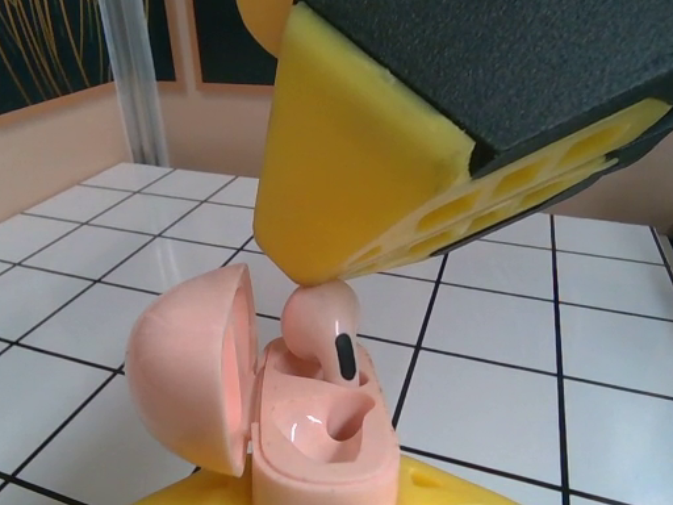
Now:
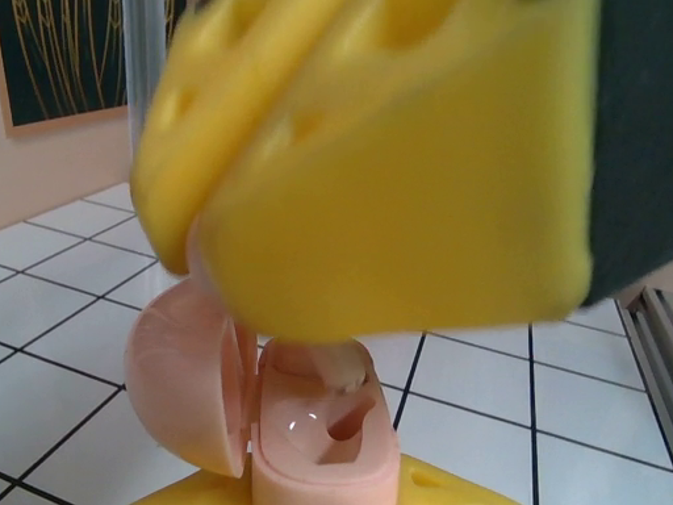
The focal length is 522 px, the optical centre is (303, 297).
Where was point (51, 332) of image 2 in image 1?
[47, 321]
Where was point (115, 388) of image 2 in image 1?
[110, 373]
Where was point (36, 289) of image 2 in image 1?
[32, 280]
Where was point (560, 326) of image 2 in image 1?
[588, 262]
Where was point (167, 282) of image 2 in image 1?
[169, 255]
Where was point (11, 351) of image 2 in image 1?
[6, 345]
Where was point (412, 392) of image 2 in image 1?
[424, 348]
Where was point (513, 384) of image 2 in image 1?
[537, 329]
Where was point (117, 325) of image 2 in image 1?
[115, 307]
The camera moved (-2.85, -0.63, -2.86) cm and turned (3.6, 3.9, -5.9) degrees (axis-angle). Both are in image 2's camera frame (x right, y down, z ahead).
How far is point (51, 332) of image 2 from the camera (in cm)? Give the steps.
Match in image 1: (47, 321)
Lens distortion: small
With the camera's turn undone = (47, 321) rotated by (-3.6, -3.9, 5.9) degrees = (-2, 326)
Shift in x = -2 - 51 = -53 px
Pixels from centre = -2 - 303 = -305 px
Depth = (focal length × move right - pixels from centre × move ahead) / shift = (522 × (-2.85) - (-305) × (-2.86)) / (-53) = (-1487.7 - 872.3) / (-53) = -2360 / (-53) = 44.5 cm
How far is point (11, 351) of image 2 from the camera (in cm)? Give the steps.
Match in image 1: (6, 345)
Lens distortion: small
With the camera's turn undone = (6, 345) rotated by (-3.6, -3.9, 5.9) degrees = (-50, 347)
Shift in x = -50 - 11 = -61 px
Pixels from centre = -50 - 303 = -353 px
Depth = (focal length × move right - pixels from centre × move ahead) / shift = (522 × (-2.85) - (-353) × (-2.86)) / (-61) = (-1487.7 - 1009.58) / (-61) = -2497.28 / (-61) = 40.9 cm
